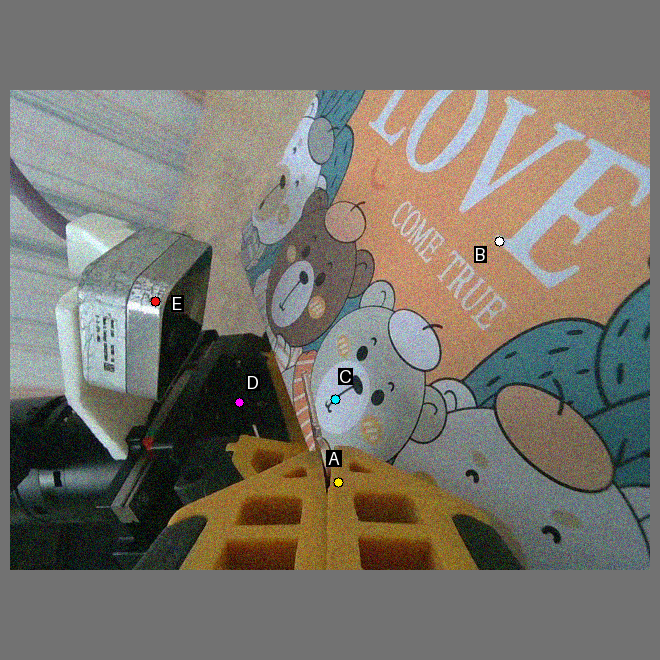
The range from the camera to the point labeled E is 0.103 m.
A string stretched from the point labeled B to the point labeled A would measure 0.060 m.
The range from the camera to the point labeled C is 0.111 m.
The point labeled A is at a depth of 0.075 m.
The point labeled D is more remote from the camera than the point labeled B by 0.095 m.
